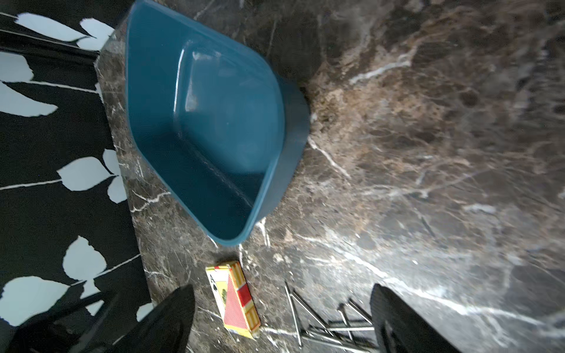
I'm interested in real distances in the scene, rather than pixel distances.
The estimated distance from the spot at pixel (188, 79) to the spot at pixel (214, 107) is 2.6 inches.
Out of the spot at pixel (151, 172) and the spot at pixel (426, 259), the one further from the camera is the spot at pixel (151, 172).
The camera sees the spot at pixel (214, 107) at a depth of 10.3 inches.
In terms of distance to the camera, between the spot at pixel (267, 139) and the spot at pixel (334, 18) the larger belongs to the spot at pixel (267, 139).
